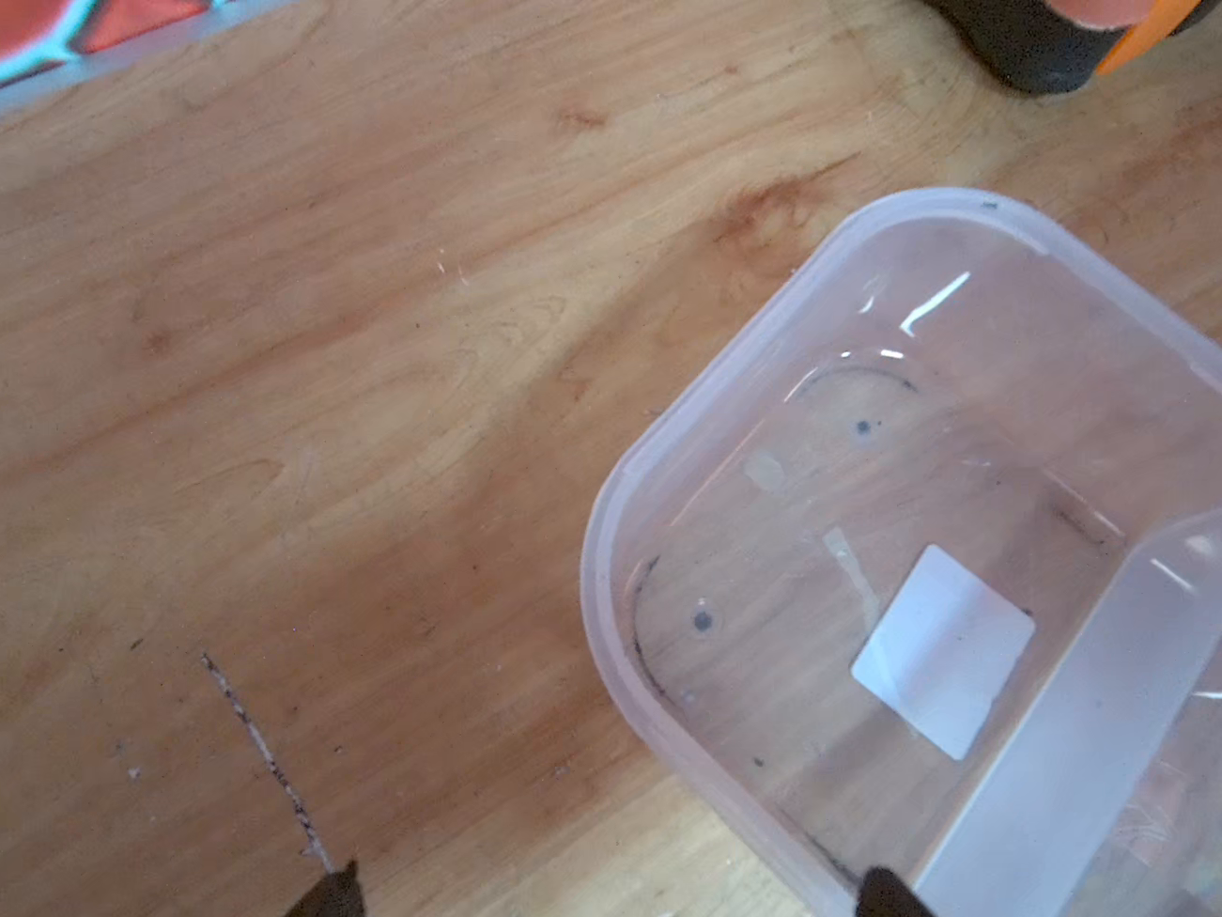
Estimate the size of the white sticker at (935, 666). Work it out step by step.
Physical size ≈ 4.3 cm
Opposite edges: (903, 717), (987, 586)
Size in the image = √((987 − 903)² + (717 − 586)²) = 156 px
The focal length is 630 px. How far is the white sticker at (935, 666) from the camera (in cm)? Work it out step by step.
Depth = focal length × physical size / size in the image = 630 × 4.3 / 156 = 17.4 cm
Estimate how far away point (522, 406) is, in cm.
18.6
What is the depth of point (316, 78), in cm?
21.4
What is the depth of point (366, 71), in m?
0.215
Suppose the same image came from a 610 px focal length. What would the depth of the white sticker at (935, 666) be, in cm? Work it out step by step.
Depth = focal length × physical size / size in the image = 610 × 4.3 / 156 = 16.8 cm
